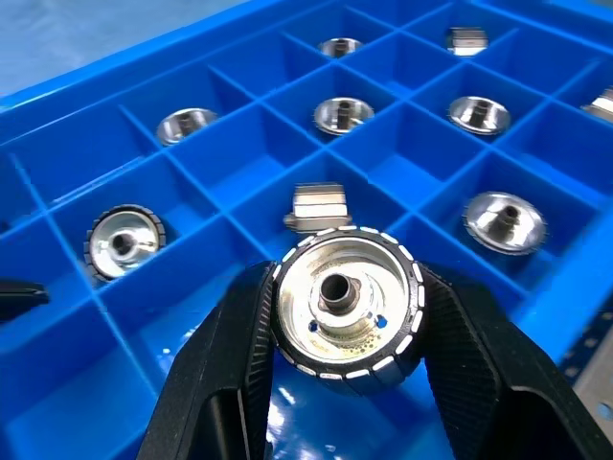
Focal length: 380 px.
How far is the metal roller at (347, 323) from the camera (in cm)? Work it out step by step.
True size: about 3.9 cm
Opposite edges: (345, 392), (352, 226)
Apparent size = sqrt((352 - 345)^2 + (392 - 226)^2) = 166 px
Distance from the camera = focal length * true size / apparent size = 380 * 3.9 / 166 = 8.9 cm
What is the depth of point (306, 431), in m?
0.135
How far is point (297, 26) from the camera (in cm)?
23.7
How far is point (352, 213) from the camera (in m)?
0.185
